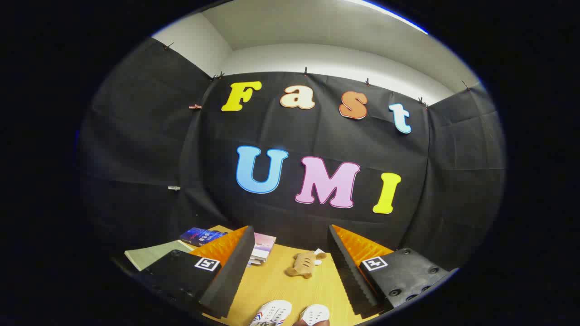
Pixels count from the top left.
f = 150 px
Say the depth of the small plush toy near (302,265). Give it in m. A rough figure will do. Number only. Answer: 0.53
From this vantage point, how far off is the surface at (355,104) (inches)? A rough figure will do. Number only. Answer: 35
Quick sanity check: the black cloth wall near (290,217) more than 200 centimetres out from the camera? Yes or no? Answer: No.
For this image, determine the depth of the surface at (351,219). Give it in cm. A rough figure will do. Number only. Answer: 83
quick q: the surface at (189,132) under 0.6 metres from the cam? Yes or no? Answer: No.
